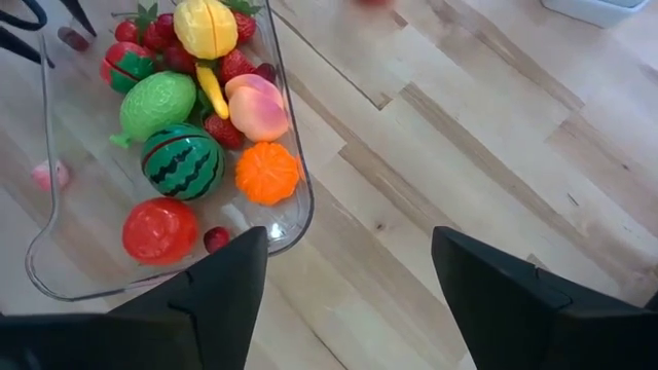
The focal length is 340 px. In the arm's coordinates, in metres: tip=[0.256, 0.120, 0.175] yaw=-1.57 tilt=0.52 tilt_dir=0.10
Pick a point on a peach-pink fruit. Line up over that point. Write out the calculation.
Peach-pink fruit: at (259, 118)
Spot straight below the gripper: (351, 237)
Offset right in the image ~ -0.075 m
Offset up in the image ~ 0.095 m
Image right, in the arm's axes = (cos(yaw), sin(yaw)) = (cos(-1.57), sin(-1.57)) = (0.001, -1.000)
Image up, in the arm's axes = (-sin(yaw), cos(yaw)) = (1.000, 0.001)
Move = offset right * image right + offset up * image up = -0.075 * (0.001, -1.000) + 0.095 * (1.000, 0.001) = (0.095, 0.075) m
Target = tip + move = (0.256, 0.120) + (0.095, 0.075) = (0.351, 0.195) m
Length of the move = sqrt(0.095**2 + 0.075**2) = 0.121 m
Lined up already (within 0.02 m)? 0.121 >= 0.02, so no
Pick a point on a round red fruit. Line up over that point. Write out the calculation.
Round red fruit: at (160, 27)
Spot straight below the gripper: (351, 237)
Offset right in the image ~ -0.168 m
Offset up in the image ~ 0.183 m
Image right, in the arm's axes = (cos(yaw), sin(yaw)) = (cos(-1.57), sin(-1.57)) = (0.001, -1.000)
Image up, in the arm's axes = (-sin(yaw), cos(yaw)) = (1.000, 0.001)
Move = offset right * image right + offset up * image up = -0.168 * (0.001, -1.000) + 0.183 * (1.000, 0.001) = (0.183, 0.168) m
Target = tip + move = (0.256, 0.120) + (0.183, 0.168) = (0.439, 0.288) m
Length of the move = sqrt(0.183**2 + 0.168**2) = 0.248 m
Lined up already (within 0.02 m)? 0.248 >= 0.02, so no
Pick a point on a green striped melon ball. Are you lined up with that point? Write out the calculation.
Green striped melon ball: at (181, 152)
Spot straight below the gripper: (351, 237)
Offset right in the image ~ -0.124 m
Offset up in the image ~ 0.060 m
Image right, in the arm's axes = (cos(yaw), sin(yaw)) = (cos(-1.57), sin(-1.57)) = (0.001, -1.000)
Image up, in the arm's axes = (-sin(yaw), cos(yaw)) = (1.000, 0.001)
Move = offset right * image right + offset up * image up = -0.124 * (0.001, -1.000) + 0.060 * (1.000, 0.001) = (0.060, 0.124) m
Target = tip + move = (0.256, 0.120) + (0.060, 0.124) = (0.316, 0.244) m
Length of the move = sqrt(0.060**2 + 0.124**2) = 0.138 m
Lined up (within 0.02 m)? 0.138 >= 0.02, so no
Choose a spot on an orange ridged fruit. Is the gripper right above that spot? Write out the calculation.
Orange ridged fruit: at (268, 168)
Spot straight below the gripper: (351, 237)
Offset right in the image ~ -0.066 m
Offset up in the image ~ 0.054 m
Image right, in the arm's axes = (cos(yaw), sin(yaw)) = (cos(-1.57), sin(-1.57)) = (0.001, -1.000)
Image up, in the arm's axes = (-sin(yaw), cos(yaw)) = (1.000, 0.001)
Move = offset right * image right + offset up * image up = -0.066 * (0.001, -1.000) + 0.054 * (1.000, 0.001) = (0.054, 0.066) m
Target = tip + move = (0.256, 0.120) + (0.054, 0.066) = (0.310, 0.186) m
Length of the move = sqrt(0.054**2 + 0.066**2) = 0.085 m
Lined up (within 0.02 m)? 0.085 >= 0.02, so no
